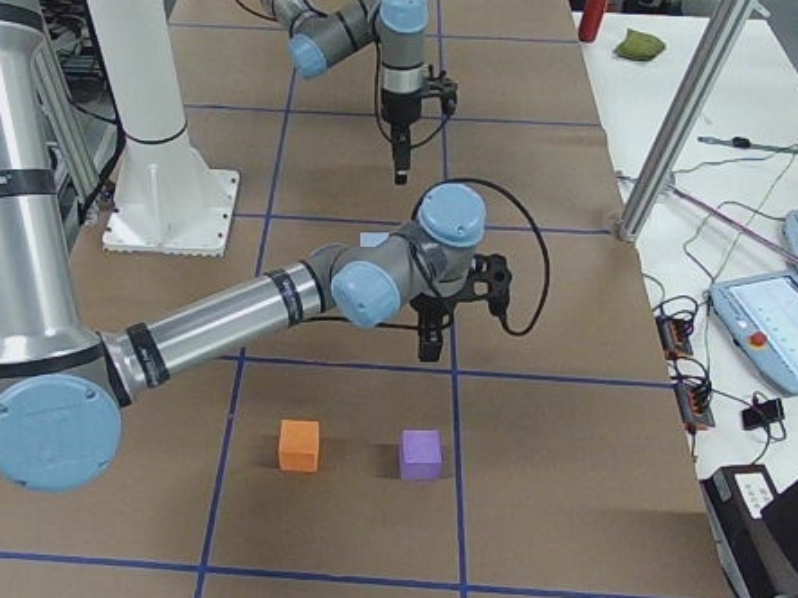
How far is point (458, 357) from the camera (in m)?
1.256
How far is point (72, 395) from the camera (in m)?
0.596
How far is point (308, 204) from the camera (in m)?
1.507
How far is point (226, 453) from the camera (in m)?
1.135
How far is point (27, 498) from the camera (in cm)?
108.7
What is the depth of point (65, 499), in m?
1.084
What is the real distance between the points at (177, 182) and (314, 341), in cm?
44.1
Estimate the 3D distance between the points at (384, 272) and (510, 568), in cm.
53.9
